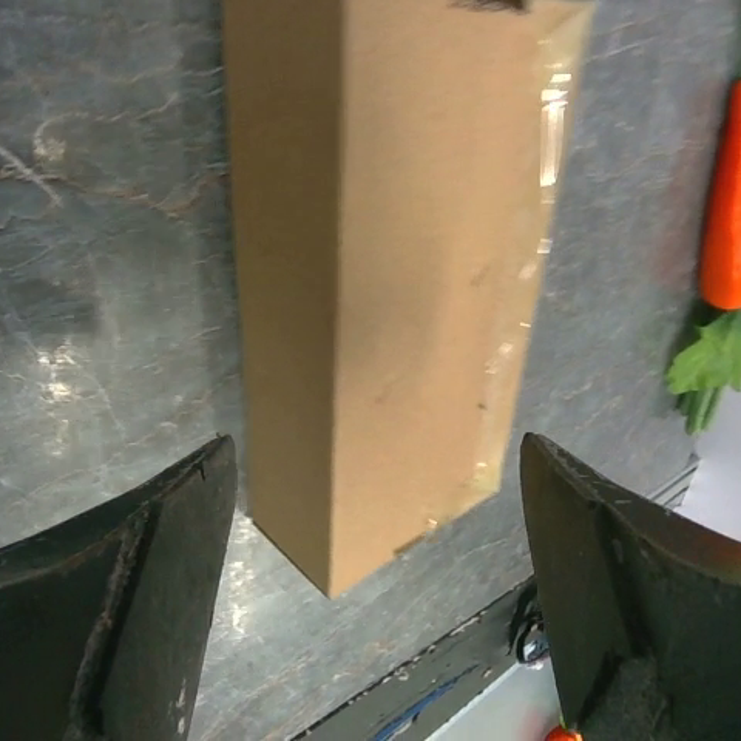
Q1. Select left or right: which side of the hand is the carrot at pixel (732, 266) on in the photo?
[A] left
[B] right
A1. B

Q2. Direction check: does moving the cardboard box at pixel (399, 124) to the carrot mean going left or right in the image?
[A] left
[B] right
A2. B

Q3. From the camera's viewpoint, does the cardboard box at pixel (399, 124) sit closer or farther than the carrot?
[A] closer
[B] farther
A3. A

